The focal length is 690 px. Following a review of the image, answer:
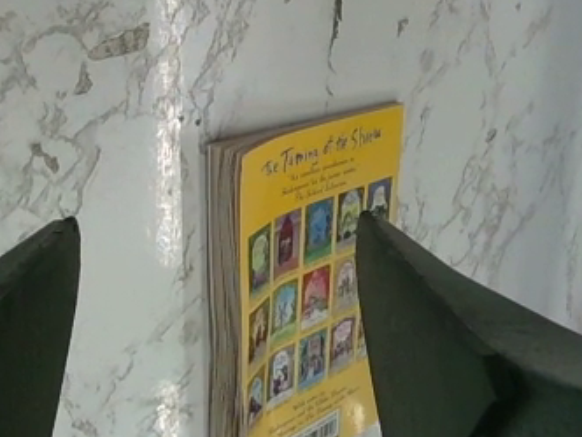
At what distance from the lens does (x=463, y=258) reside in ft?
1.549

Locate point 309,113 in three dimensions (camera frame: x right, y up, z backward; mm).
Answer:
(8, 50, -325)

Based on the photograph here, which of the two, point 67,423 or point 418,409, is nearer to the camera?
point 418,409

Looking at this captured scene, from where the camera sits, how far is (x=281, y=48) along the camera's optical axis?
30.0 cm

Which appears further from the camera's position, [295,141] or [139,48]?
[295,141]

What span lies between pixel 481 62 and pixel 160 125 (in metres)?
0.234

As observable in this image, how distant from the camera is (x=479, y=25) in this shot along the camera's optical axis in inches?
16.05

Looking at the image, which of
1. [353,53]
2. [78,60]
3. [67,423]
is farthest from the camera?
[353,53]

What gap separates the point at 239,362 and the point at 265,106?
115 mm

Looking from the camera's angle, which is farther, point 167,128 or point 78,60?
point 167,128

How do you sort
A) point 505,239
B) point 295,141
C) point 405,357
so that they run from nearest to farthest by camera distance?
point 405,357
point 295,141
point 505,239

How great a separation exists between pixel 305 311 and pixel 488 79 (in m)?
0.191

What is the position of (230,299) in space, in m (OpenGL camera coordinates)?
(-0.027, -0.035, -0.304)

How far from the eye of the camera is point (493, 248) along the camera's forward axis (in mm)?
499

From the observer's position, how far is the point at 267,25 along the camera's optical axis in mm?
290

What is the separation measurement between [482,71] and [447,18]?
2.15 inches

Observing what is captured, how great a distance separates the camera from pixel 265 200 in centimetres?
30.3

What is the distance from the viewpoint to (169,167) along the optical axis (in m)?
0.276

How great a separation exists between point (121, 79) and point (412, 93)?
185 millimetres

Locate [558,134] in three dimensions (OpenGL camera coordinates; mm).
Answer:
(196, 63, -524)

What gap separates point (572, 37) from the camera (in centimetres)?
49.7

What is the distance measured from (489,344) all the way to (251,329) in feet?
0.769

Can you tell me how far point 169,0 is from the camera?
0.827ft
